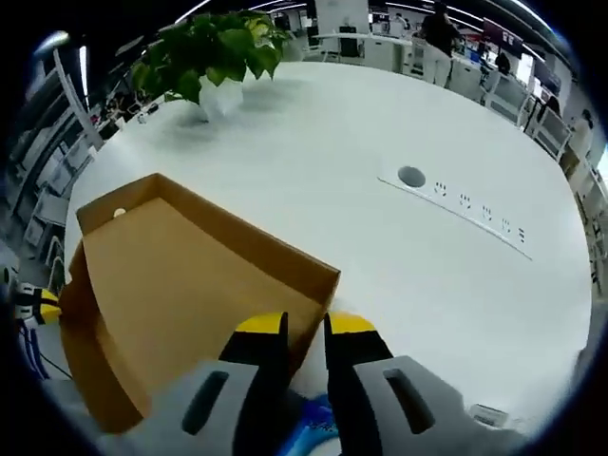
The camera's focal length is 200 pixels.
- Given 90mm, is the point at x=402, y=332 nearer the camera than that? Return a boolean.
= False
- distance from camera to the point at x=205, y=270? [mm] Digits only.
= 171
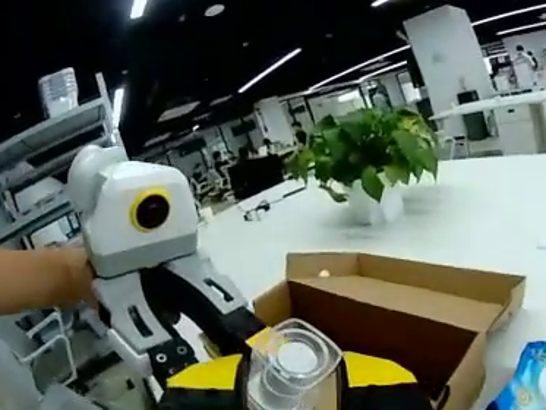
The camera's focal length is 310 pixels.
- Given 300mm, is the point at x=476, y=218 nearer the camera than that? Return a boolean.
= False
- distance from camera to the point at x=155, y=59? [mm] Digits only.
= 3705
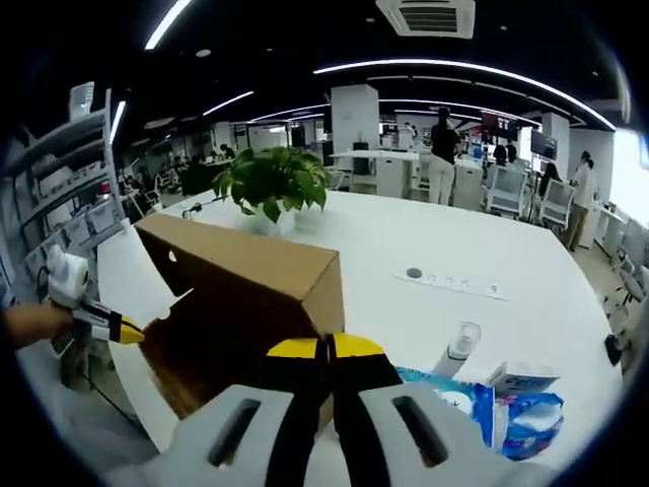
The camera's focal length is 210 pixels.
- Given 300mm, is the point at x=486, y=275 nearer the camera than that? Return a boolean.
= False
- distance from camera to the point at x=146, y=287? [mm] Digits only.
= 459
